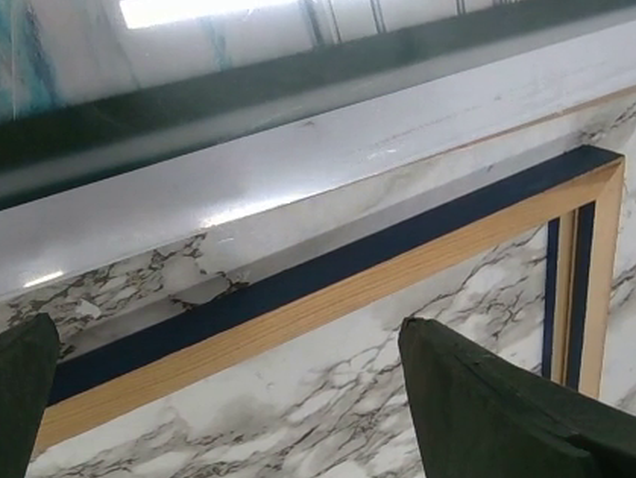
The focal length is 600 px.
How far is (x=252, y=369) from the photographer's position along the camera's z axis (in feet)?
0.758

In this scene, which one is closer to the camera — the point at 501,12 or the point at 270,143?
the point at 270,143

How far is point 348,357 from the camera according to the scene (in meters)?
0.253

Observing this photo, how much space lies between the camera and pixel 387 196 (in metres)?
0.230

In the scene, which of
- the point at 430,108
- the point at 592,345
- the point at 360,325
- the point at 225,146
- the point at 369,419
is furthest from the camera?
the point at 592,345

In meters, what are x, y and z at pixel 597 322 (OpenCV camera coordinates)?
(0.133, 0.040, 0.296)

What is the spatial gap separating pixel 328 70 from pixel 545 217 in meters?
0.113

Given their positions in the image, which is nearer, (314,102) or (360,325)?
(314,102)

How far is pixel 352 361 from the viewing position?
256 millimetres

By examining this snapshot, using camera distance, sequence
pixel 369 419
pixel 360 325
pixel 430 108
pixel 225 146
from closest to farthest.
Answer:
pixel 225 146, pixel 430 108, pixel 360 325, pixel 369 419

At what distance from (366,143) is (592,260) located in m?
0.132

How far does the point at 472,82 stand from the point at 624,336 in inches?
8.13

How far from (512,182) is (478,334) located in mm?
77

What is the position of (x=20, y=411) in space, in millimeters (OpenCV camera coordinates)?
(-63, 37, 119)

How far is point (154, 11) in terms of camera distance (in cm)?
16.0

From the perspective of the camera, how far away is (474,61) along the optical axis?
21.8 cm

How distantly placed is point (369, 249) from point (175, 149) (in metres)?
0.084

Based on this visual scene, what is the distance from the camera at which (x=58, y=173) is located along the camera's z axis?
162 millimetres

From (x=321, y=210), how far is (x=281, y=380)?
0.073 metres

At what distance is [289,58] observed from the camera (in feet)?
0.602

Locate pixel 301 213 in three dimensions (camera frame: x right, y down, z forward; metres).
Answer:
(-0.006, -0.009, 0.214)

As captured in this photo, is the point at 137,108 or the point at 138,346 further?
the point at 138,346

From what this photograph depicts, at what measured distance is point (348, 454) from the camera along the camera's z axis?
0.911ft
